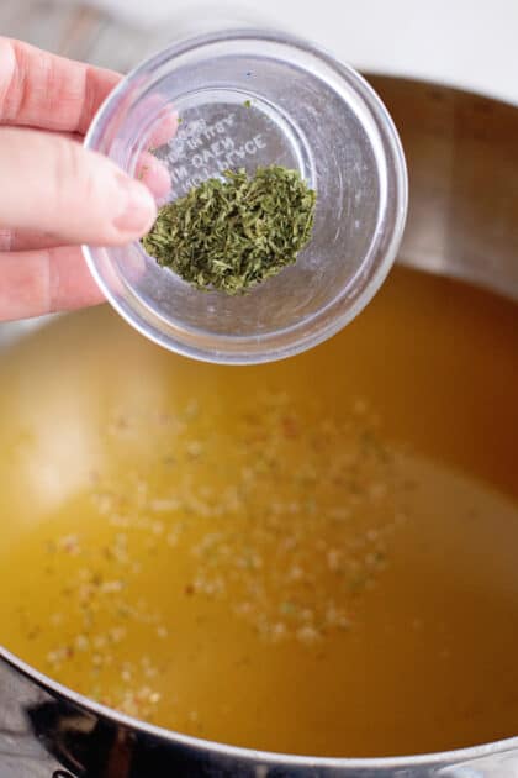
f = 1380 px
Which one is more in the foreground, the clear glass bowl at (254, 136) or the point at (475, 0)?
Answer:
The clear glass bowl at (254, 136) sits closer.
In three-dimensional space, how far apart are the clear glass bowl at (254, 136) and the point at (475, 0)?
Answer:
Around 14.2 centimetres, point to point.
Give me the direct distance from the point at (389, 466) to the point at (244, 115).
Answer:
Looks like 13.7 centimetres.
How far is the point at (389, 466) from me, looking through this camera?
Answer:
I'd say 41.2 centimetres.
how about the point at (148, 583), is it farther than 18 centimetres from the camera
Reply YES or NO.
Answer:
YES
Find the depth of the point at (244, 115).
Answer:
About 31.4 centimetres.
